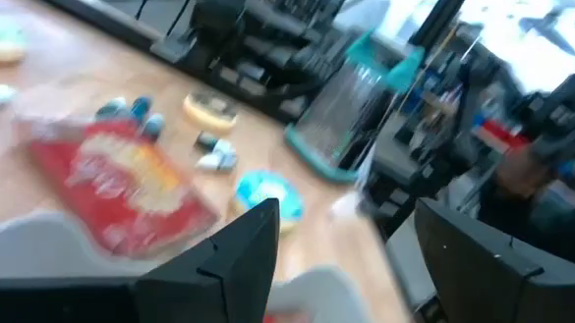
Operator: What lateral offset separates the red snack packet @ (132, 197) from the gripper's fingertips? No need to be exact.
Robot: Best guess: 17cm left.
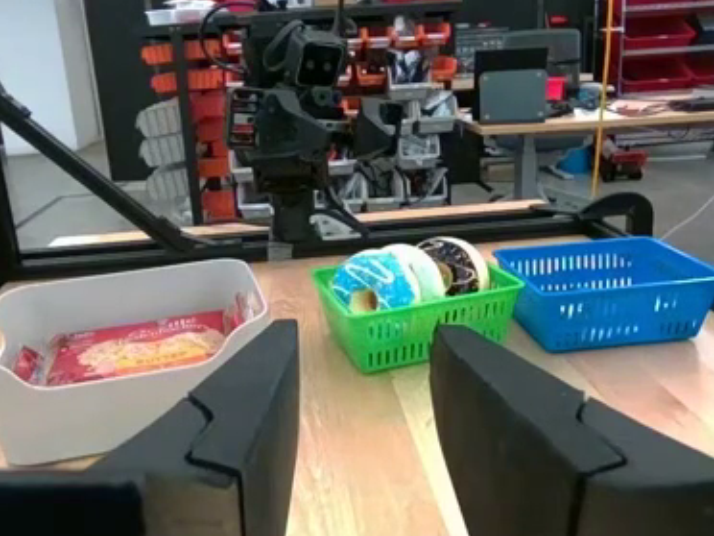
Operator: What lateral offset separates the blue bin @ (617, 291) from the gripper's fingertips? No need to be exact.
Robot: Best guess: 23cm right.
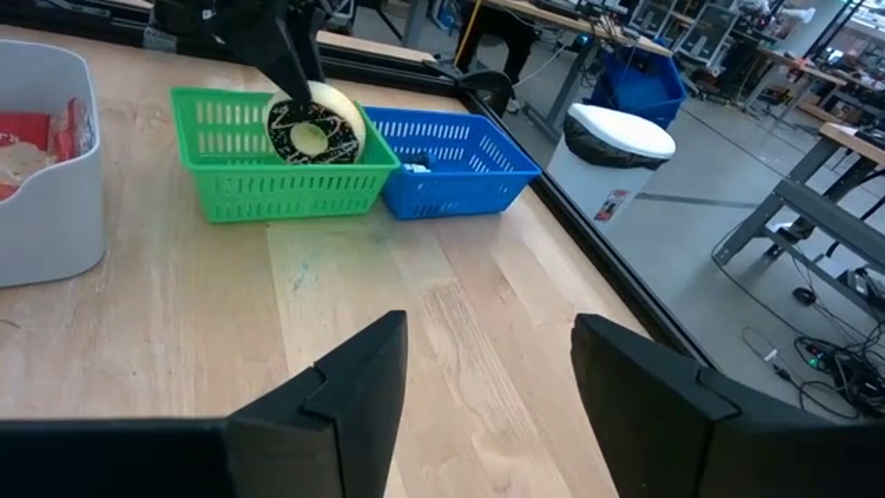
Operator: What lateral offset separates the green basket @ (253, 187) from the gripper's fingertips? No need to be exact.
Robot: Best guess: 15cm left.
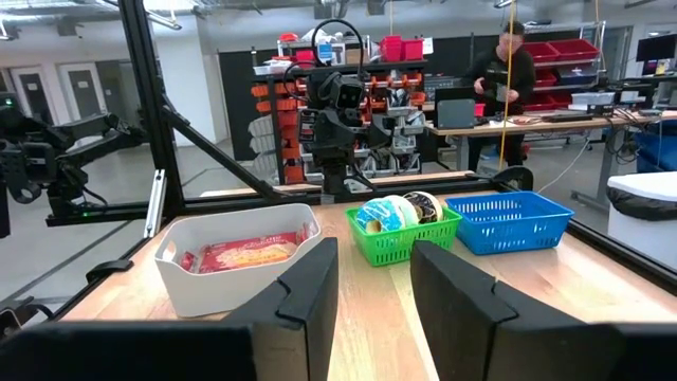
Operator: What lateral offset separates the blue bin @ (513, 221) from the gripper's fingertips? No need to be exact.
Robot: Best guess: 23cm right.
